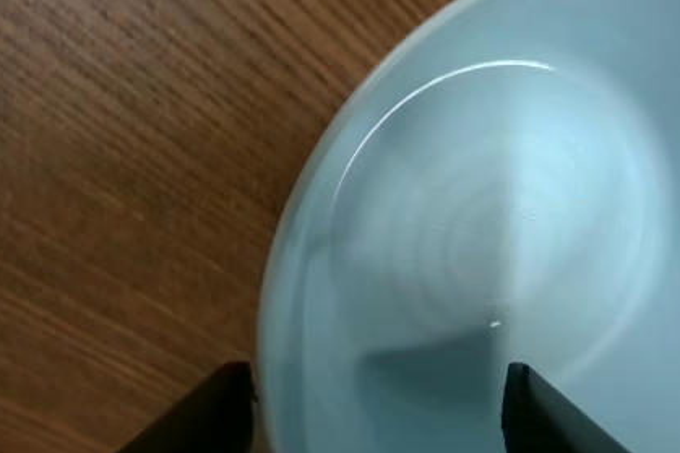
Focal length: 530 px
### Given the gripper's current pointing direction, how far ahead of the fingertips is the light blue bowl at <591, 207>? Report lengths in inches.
2.0

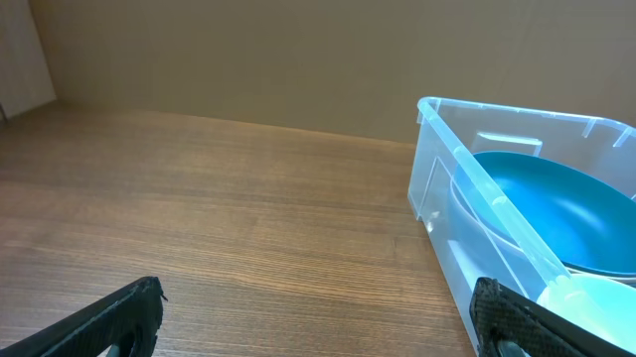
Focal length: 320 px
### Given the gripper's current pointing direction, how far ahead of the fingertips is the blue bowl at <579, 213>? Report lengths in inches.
10.1

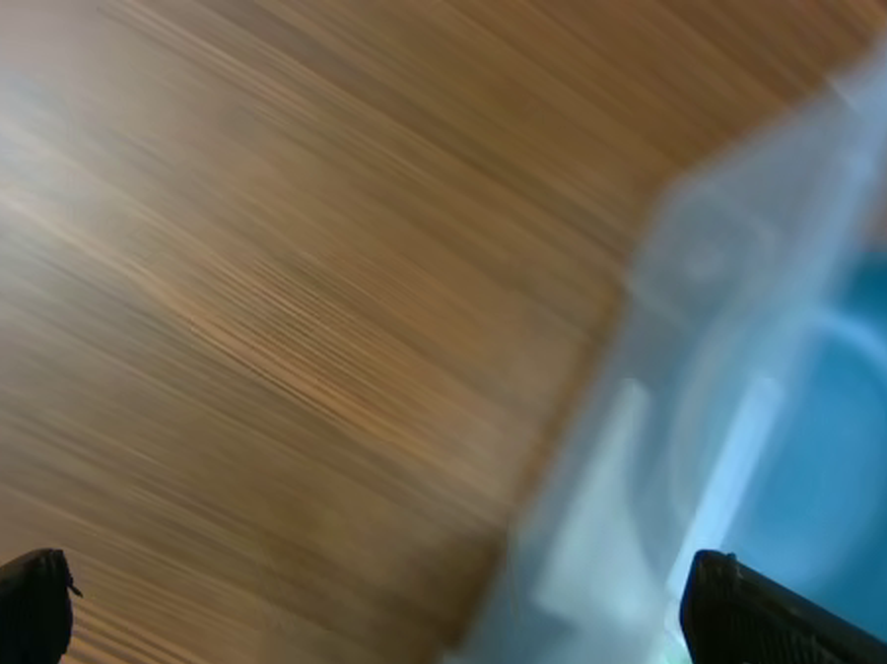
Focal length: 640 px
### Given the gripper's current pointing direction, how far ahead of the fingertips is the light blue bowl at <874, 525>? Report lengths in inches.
7.3

